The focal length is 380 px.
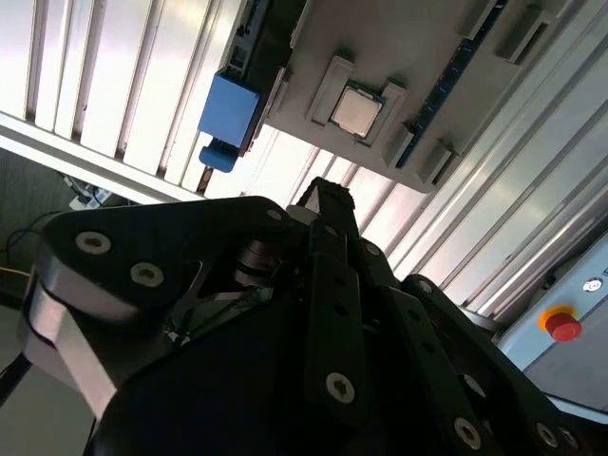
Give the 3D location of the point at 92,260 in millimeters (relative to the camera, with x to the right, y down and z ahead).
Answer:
(-39, 6, 70)

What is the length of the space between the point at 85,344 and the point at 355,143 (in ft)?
0.92

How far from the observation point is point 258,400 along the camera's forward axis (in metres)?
0.06

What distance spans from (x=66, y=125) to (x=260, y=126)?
0.808 ft

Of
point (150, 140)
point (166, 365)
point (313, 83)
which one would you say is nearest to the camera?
point (166, 365)

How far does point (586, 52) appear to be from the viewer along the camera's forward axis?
29.2 centimetres

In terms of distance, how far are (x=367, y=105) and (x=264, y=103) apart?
0.16 meters

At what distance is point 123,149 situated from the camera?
353mm

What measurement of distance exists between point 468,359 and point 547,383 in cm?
45.8

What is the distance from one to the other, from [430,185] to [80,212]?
0.29 meters

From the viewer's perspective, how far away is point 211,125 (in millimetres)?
169

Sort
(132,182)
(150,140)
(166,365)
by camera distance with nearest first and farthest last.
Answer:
1. (166,365)
2. (150,140)
3. (132,182)

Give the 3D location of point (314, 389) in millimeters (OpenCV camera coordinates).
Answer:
(2, 27, 62)

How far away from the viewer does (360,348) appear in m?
0.08

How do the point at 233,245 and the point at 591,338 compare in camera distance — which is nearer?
the point at 233,245

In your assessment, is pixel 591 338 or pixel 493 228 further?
pixel 591 338

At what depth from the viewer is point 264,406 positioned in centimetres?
6.3

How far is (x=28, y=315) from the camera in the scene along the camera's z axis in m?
0.08

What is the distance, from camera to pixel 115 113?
12.99 inches

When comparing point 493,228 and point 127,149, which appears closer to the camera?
point 127,149

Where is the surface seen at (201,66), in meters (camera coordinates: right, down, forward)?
(-0.082, -0.131, 0.306)

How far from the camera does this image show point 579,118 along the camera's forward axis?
31.9cm

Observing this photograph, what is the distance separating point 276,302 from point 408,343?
0.100 ft
